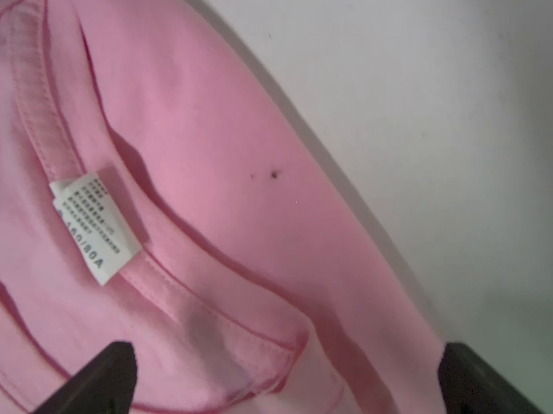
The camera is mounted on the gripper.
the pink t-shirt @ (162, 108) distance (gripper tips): 8.6cm
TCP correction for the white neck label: left by 6.3cm, up by 2.1cm
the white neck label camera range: 11.2cm
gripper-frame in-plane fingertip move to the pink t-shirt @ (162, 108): left by 4.2cm, up by 5.4cm
